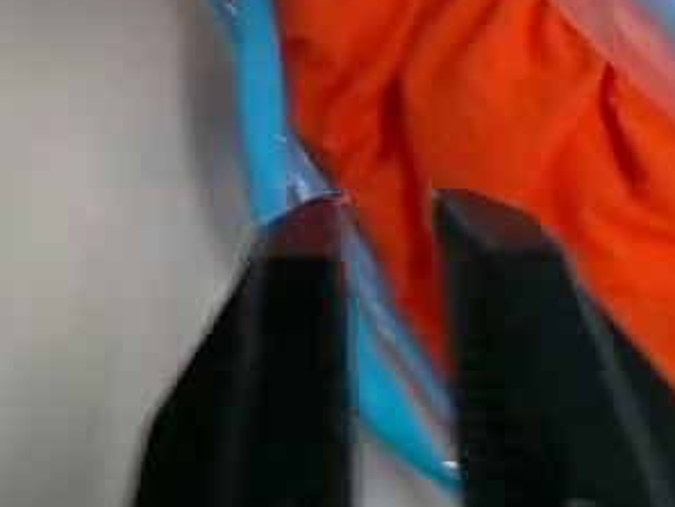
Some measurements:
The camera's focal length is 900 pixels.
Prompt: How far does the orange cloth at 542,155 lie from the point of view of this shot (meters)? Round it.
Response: 0.17 meters

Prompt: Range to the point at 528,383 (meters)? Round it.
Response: 0.07 meters

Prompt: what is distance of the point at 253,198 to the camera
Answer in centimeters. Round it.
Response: 18 centimeters

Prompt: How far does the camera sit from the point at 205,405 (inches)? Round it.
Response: 3 inches

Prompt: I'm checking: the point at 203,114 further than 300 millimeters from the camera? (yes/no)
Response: no

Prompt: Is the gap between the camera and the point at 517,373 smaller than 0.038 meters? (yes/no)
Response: no

